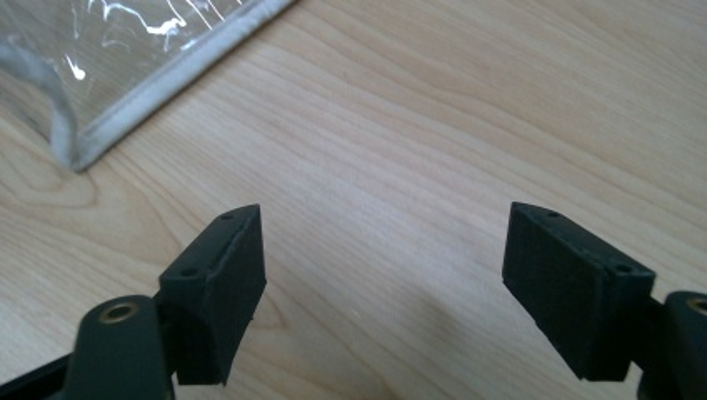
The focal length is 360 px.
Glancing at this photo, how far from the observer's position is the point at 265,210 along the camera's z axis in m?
0.130

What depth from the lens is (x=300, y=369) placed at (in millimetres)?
108

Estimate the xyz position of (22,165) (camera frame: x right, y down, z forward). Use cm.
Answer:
(-11.6, -1.2, 12.7)

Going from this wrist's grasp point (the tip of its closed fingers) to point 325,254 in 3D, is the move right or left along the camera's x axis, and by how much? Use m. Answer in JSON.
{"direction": "left", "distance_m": 0.018}

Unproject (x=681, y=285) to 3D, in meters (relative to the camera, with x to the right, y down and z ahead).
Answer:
(0.125, 0.033, 0.137)

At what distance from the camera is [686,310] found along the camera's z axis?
58mm

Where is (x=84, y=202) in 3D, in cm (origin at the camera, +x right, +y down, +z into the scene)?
(-9.2, 0.1, 12.3)

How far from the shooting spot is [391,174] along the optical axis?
0.144 meters

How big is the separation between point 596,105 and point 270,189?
16.0 cm

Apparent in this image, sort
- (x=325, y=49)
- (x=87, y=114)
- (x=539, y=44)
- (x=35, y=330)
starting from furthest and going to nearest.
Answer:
(x=539, y=44) > (x=325, y=49) > (x=87, y=114) > (x=35, y=330)

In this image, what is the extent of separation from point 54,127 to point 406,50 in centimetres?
14.6

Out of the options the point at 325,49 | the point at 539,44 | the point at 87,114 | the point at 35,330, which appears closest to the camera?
the point at 35,330

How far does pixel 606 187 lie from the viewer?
0.504 ft

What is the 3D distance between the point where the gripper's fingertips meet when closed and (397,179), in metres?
0.035

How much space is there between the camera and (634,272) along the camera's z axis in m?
0.063

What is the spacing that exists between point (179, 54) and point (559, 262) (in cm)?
16.5

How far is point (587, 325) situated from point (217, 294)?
6.9 centimetres

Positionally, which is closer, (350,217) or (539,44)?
(350,217)

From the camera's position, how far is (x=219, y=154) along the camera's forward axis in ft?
0.454

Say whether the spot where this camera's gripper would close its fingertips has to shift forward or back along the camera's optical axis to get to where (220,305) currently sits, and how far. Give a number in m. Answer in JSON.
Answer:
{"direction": "back", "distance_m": 0.045}

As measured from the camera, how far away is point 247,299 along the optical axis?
3.24 inches

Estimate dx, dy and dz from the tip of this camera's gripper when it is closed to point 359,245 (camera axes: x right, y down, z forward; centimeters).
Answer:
(-0.7, 1.0, 1.6)

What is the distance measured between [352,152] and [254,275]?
0.073 meters

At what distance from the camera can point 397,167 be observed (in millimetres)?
145

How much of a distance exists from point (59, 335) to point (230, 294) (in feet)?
0.236

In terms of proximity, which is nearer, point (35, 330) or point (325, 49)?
point (35, 330)

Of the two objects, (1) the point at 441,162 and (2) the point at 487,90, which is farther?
(2) the point at 487,90
